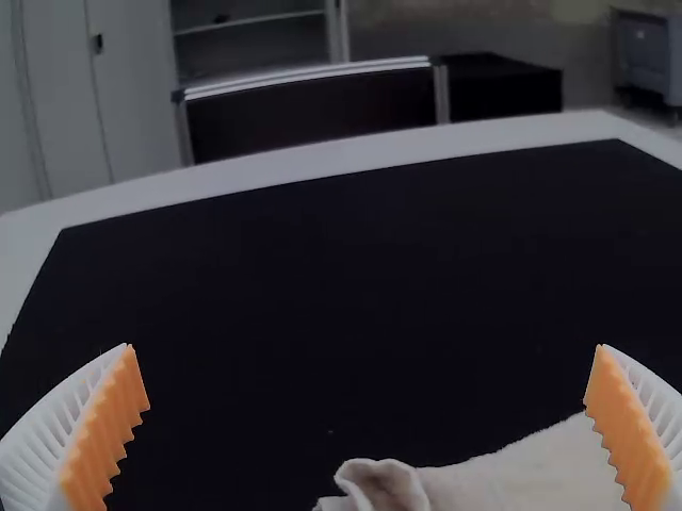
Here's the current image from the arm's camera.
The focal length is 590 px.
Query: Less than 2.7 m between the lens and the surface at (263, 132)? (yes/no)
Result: Yes.
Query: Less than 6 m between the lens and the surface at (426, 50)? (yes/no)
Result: Yes.
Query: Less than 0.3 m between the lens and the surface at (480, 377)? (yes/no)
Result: No.
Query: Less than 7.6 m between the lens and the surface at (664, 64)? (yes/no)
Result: Yes.
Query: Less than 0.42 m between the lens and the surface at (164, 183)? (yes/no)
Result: No.
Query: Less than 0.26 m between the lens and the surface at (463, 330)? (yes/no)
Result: No.
